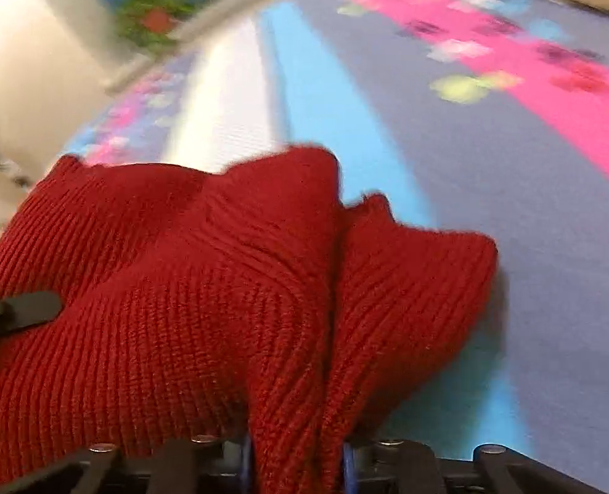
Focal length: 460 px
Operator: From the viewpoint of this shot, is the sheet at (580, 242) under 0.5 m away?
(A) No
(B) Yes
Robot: (B)
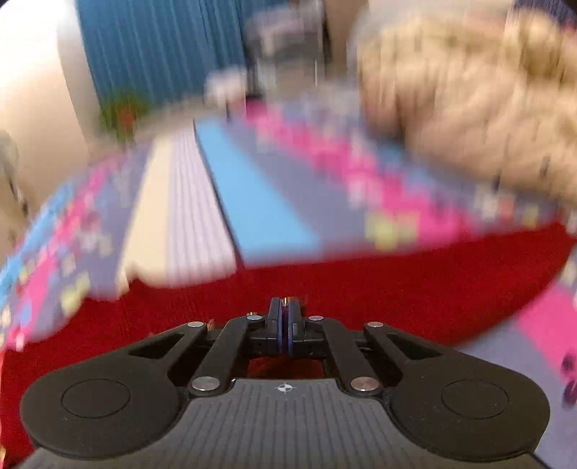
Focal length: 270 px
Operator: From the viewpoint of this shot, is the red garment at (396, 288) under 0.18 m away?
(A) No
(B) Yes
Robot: (A)
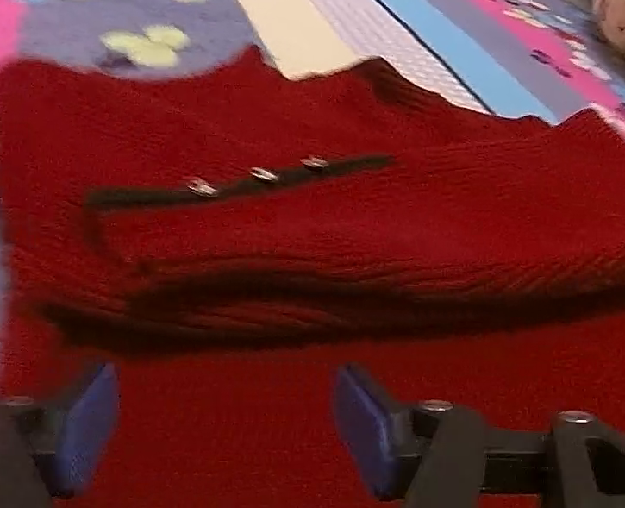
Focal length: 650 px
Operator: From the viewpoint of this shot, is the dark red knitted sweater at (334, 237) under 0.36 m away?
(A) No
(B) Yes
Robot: (B)
